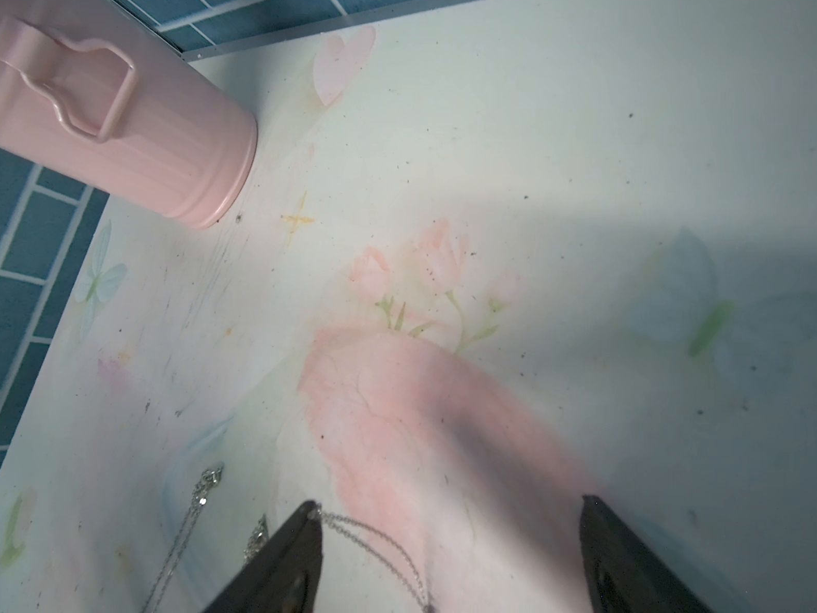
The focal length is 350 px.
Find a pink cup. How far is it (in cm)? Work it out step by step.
Position in the image: (62, 81)
Opposite edges: (70, 176), (135, 21)
Size in pixels = √((135 − 70)² + (176 − 21)²) = 168 px
Real size ≈ 8.4 cm
Distance = focal length × real size ÷ size in pixels = 350 × 8.4 ÷ 168 = 17.5 cm
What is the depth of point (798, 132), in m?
0.10
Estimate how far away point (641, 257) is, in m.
0.11
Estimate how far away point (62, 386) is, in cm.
32.2
